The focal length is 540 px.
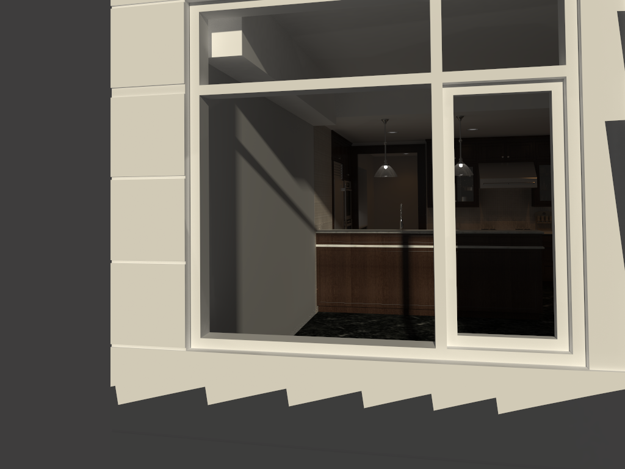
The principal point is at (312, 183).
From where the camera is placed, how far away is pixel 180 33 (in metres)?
3.39

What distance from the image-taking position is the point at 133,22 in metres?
3.47

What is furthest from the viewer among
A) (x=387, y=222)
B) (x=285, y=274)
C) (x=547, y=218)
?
(x=387, y=222)

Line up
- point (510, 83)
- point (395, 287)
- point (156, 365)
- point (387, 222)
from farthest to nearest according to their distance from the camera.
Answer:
point (387, 222), point (395, 287), point (156, 365), point (510, 83)

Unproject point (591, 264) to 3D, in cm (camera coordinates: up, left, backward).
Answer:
(-43, -151, -291)

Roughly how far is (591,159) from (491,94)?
0.66m

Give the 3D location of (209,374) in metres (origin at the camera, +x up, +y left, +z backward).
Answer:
(-1.17, 0.63, -3.30)

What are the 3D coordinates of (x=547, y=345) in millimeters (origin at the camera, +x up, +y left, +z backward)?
(-915, -1329, -3051)

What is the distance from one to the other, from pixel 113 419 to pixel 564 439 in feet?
8.77

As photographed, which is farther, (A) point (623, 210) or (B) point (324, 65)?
(B) point (324, 65)

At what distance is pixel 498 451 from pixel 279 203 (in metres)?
3.18

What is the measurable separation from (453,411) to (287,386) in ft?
3.14

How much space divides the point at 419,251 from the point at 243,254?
10.3 feet

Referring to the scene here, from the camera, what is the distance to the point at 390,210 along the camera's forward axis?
13.8 meters

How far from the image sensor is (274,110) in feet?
17.8

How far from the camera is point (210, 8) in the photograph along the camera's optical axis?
3438mm

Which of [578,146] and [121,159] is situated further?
[121,159]

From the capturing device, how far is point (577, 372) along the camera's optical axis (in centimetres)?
289

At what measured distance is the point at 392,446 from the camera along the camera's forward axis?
3063 mm

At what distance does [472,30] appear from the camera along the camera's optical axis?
477cm

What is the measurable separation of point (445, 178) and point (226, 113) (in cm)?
182

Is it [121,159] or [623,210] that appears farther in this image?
[121,159]

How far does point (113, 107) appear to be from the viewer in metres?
3.48
